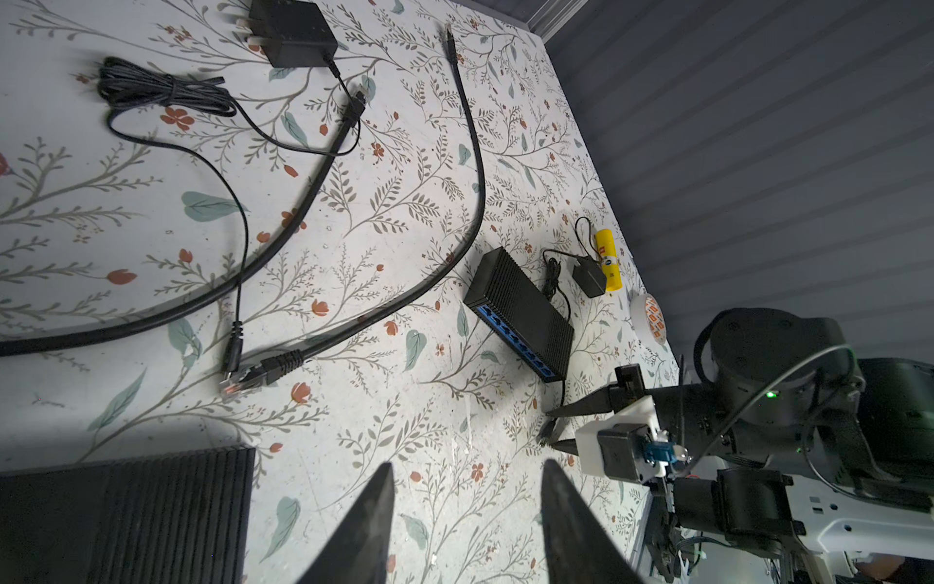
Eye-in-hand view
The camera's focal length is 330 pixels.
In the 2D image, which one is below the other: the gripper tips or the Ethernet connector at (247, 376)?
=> In the 2D image, the gripper tips are below the Ethernet connector at (247, 376).
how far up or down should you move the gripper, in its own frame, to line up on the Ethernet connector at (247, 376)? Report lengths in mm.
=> Move 32mm down.
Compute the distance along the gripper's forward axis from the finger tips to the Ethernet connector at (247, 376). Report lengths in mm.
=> About 82mm.
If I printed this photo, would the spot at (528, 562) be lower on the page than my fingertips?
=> Yes.
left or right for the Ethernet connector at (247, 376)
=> Left, judging by the image.
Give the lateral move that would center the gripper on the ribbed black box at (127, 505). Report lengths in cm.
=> Probably 13.5cm to the left.
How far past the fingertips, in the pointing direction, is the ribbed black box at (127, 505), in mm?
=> Something like 22mm.
